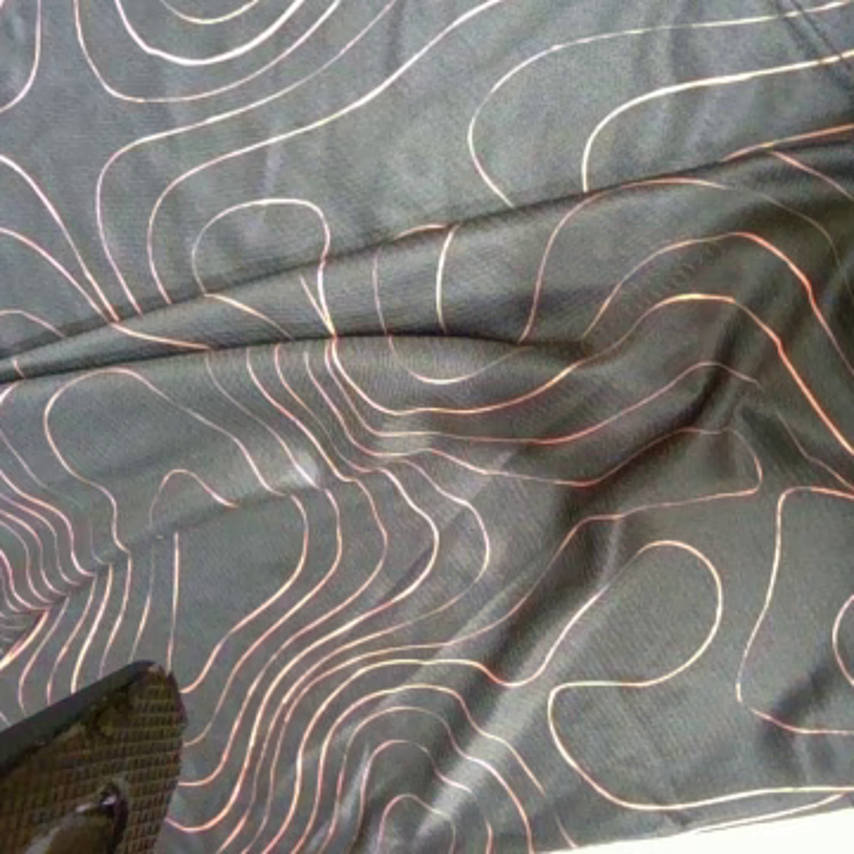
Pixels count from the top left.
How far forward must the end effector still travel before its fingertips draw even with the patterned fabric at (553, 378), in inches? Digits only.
4
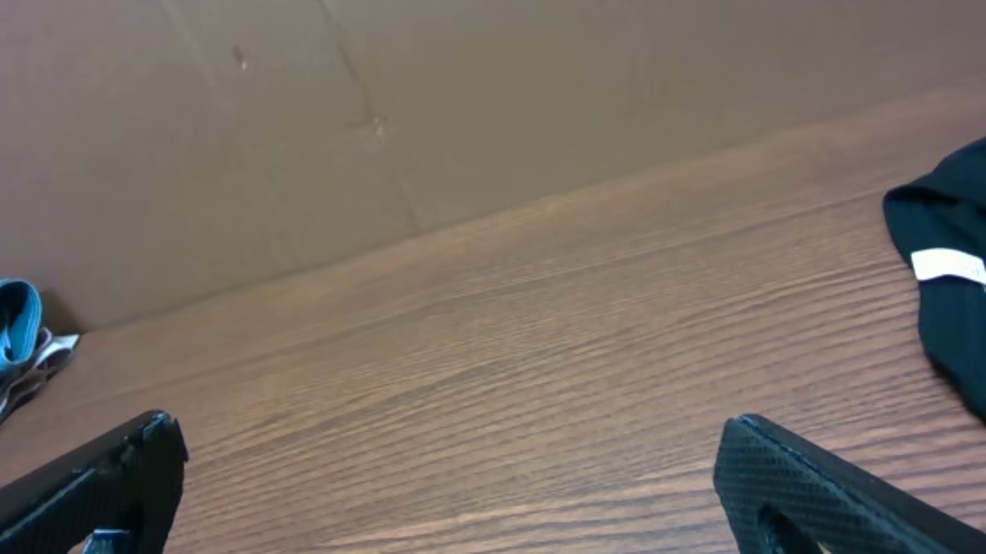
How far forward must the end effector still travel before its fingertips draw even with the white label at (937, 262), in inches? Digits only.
9
